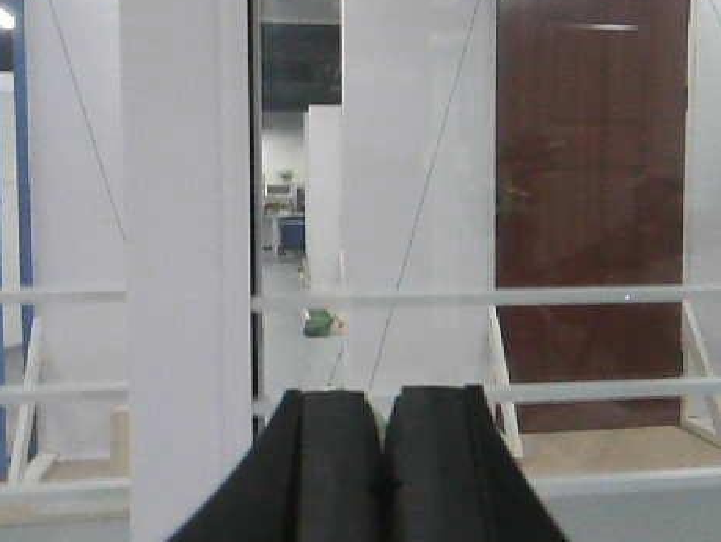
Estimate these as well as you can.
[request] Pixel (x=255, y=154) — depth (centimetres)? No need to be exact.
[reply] 54
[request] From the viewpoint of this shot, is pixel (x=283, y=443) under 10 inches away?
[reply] Yes
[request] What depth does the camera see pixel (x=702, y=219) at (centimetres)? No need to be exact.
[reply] 60
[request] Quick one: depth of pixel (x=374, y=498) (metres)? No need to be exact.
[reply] 0.09
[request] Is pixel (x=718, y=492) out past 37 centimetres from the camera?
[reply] Yes
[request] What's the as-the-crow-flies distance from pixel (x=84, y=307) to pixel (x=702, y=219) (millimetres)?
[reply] 465
